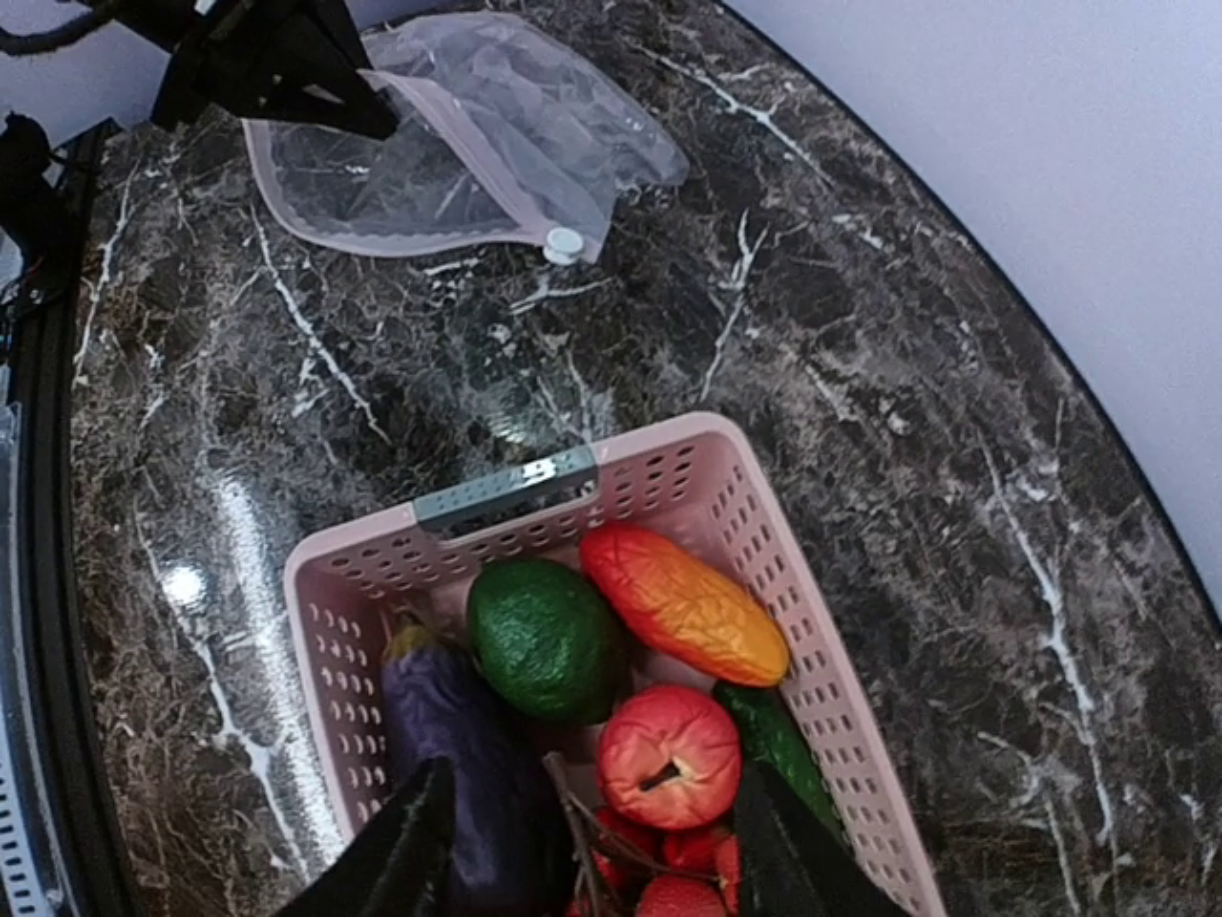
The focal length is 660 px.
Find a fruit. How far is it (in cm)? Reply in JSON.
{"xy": [548, 640], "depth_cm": 26.7}
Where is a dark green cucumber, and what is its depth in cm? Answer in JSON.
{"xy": [770, 734], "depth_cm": 27.3}
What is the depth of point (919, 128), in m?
0.47
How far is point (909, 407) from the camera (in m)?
0.38
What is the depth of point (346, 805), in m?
0.22
